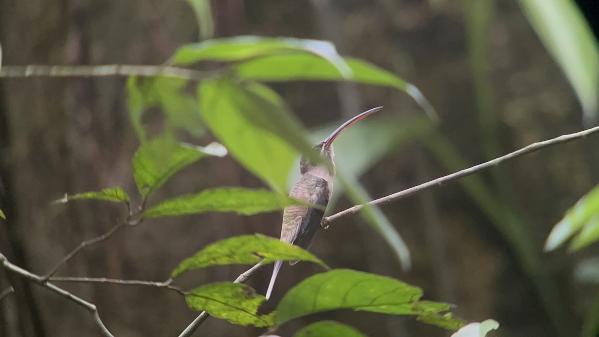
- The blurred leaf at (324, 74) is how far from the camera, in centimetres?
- ~34.3 centimetres.
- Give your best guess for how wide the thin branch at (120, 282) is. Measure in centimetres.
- ~0.3 centimetres.
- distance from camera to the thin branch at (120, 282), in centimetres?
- ~44.2 centimetres.
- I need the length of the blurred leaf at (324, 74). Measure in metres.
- ~0.096 metres.
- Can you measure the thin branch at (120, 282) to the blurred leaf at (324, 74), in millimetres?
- ~190 millimetres.
